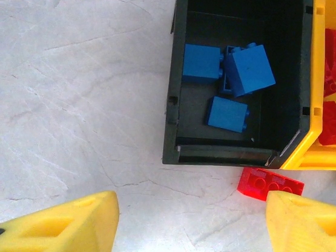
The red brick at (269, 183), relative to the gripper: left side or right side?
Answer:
It's right for the red brick at (269, 183).
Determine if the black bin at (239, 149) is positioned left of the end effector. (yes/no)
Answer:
No
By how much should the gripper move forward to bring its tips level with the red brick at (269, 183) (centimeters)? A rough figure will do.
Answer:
Close to 12 cm.
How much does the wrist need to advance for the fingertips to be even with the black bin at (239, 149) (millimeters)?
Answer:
120 mm in the pointing direction.
